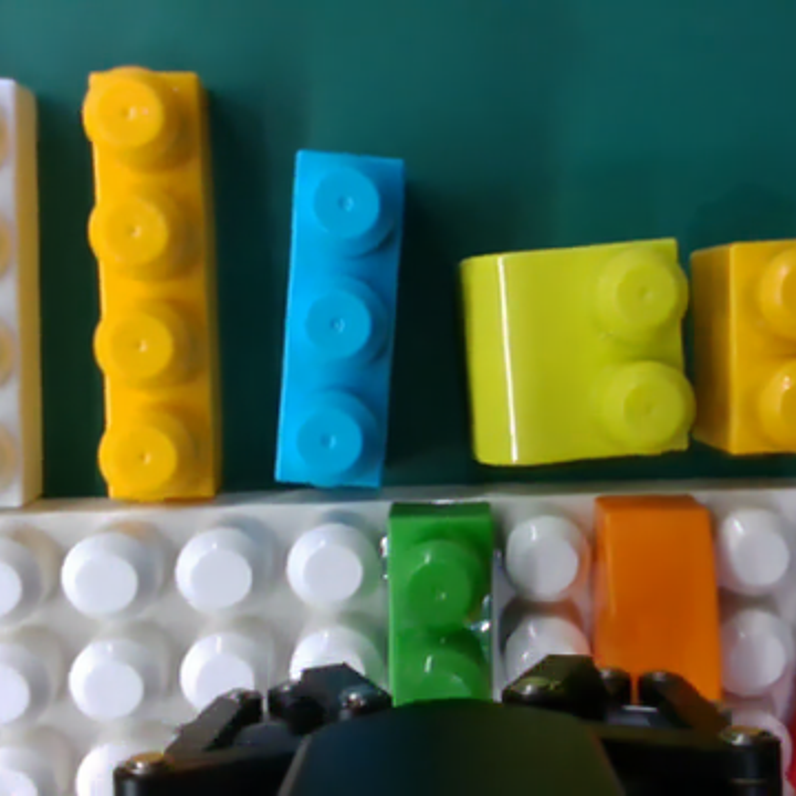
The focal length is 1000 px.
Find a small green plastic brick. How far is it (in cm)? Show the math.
Position in the image: (438, 598)
Endpoints: (390, 602), (483, 602)
Size in pixels = 483 - 390 = 93 px
Actual size ~ 2.7 cm
Distance = focal length * actual size / size in pixels = 1000 * 2.7 / 93 = 29.0 cm
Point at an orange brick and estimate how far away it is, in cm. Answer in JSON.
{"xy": [657, 606], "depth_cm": 29.3}
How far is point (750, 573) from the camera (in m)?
0.31
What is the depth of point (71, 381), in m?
0.33
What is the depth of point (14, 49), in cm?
31.6
